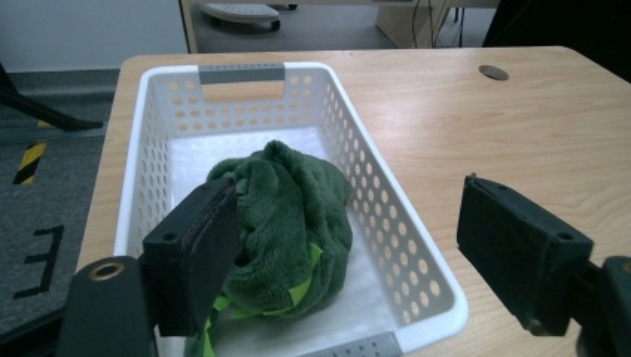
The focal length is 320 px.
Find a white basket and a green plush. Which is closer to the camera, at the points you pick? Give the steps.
White basket: pixel (399, 308), depth ≈ 22.4 cm
Green plush: pixel (287, 272), depth ≈ 16.7 cm
Compare the depths: 16.7 < 22.4
Closer: green plush
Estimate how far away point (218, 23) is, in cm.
175.5
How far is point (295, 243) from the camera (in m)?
0.172
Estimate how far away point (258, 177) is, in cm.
17.9
